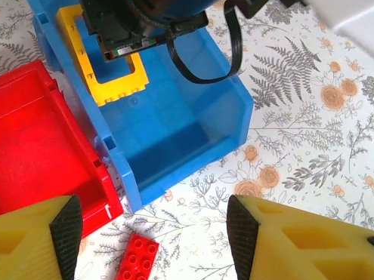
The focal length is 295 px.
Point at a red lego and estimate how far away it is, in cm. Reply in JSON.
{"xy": [137, 259], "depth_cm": 31.1}
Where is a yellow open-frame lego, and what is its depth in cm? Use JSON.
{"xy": [102, 67], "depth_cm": 38.7}
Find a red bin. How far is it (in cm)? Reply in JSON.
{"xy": [18, 146], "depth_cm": 33.9}
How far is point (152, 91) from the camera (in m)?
0.395
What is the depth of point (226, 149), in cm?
33.2
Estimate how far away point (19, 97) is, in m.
0.328
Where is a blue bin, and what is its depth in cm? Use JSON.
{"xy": [222, 124], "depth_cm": 34.5}
